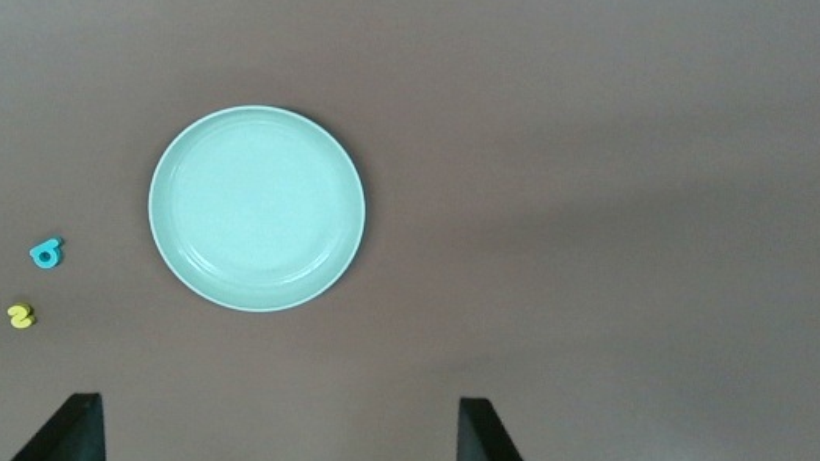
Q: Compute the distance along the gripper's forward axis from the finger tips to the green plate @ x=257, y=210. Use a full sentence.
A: Measured along the approach axis, the fingertips are short of the green plate @ x=257, y=210 by 41.9 centimeters.
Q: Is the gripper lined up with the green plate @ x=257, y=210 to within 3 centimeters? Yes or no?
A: no
